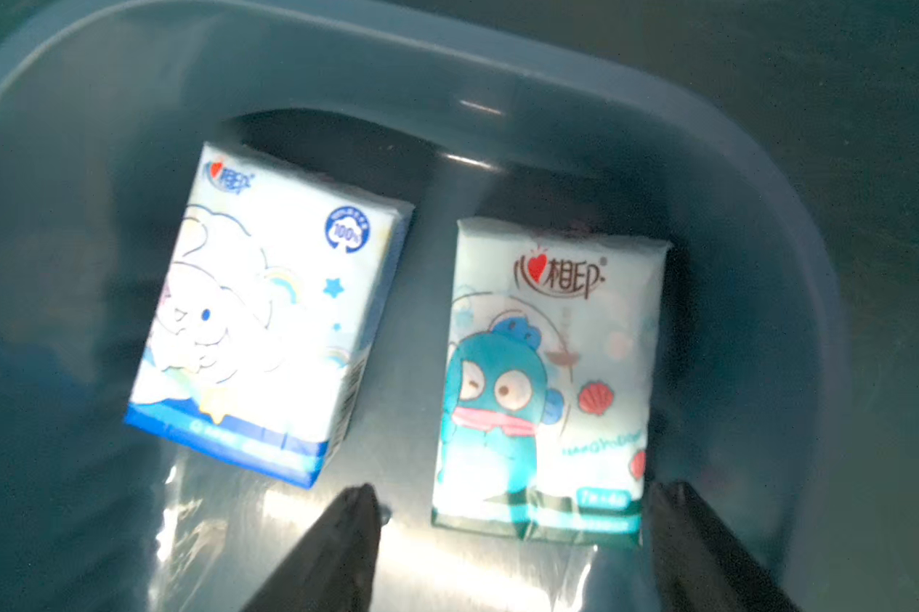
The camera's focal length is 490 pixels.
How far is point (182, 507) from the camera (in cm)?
15.3
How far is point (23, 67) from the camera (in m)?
0.084
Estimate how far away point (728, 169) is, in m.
0.088
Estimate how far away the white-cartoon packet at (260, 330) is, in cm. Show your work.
Real size ≈ 7.0 cm
Edges: (221, 458), (310, 173)
Apparent size = sqrt((310 - 221)^2 + (458 - 173)^2) = 299 px
Distance from the camera = focal length * real size / apparent size = 490 * 7.0 / 299 = 11.5 cm
